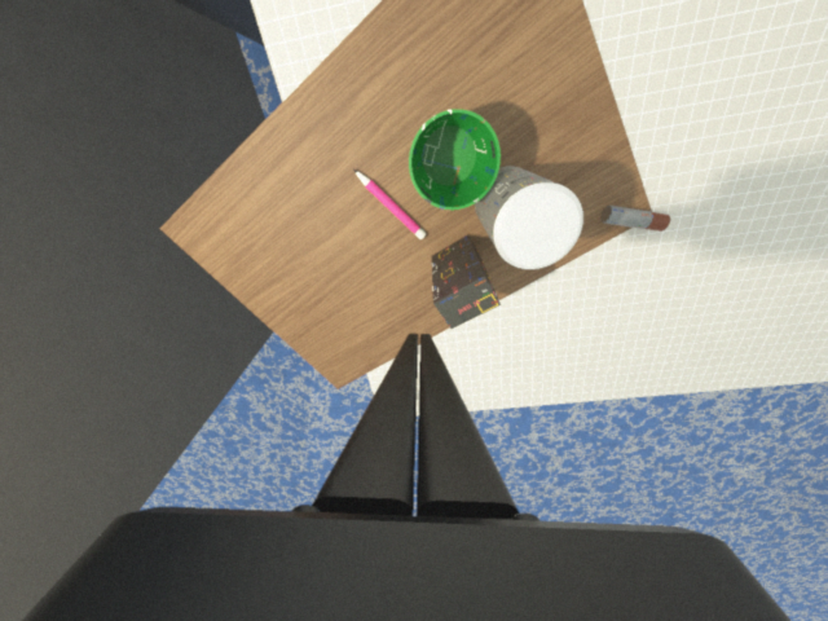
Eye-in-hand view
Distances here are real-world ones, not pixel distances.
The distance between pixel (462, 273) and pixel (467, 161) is 4.9 inches.
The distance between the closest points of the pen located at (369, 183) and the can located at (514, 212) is 2.3 inches.
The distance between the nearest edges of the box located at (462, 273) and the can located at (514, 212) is 0.8 inches.
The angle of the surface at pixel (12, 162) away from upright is 0 deg.
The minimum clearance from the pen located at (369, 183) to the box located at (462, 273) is 1.0 inches.
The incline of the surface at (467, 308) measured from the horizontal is 0 deg.
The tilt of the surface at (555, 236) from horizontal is 0 deg.
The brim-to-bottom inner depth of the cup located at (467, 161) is 2.7 inches.
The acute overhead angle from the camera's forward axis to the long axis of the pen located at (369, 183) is 50 deg.
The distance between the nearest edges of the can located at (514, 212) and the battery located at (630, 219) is 3.0 inches.
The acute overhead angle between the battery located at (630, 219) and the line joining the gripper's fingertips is 7 deg.
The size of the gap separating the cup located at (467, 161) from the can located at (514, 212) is 0.2 inches.
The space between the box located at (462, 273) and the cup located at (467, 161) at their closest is 1.9 inches.
